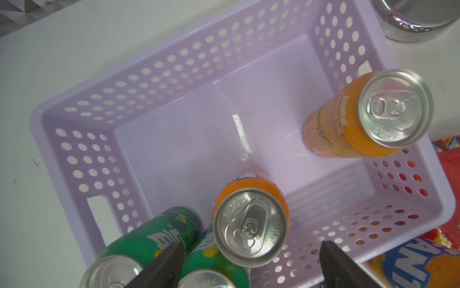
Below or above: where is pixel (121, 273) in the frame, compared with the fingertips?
Pixel (121, 273) appears below the fingertips in the frame.
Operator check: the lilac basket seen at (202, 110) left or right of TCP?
Left, I think.
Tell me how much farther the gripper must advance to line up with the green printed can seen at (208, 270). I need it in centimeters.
Looks like 0.8cm.
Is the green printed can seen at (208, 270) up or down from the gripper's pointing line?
The gripper should go down.
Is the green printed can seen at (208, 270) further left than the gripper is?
yes
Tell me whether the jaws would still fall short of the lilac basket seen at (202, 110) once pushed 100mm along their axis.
yes
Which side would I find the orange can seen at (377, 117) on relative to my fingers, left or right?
Confirmed: right.
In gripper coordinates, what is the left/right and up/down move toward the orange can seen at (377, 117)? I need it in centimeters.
The alignment correction needed for the orange can seen at (377, 117) in the gripper frame is 9.9cm right and 5.7cm up.
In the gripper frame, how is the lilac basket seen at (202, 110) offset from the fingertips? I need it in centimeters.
It's 5.8cm left, 3.4cm up and 17.2cm forward in the gripper's frame.
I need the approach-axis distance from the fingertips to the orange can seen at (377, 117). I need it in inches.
I'd say 2.1in.
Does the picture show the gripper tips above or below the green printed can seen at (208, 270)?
In the picture, the gripper tips are above the green printed can seen at (208, 270).
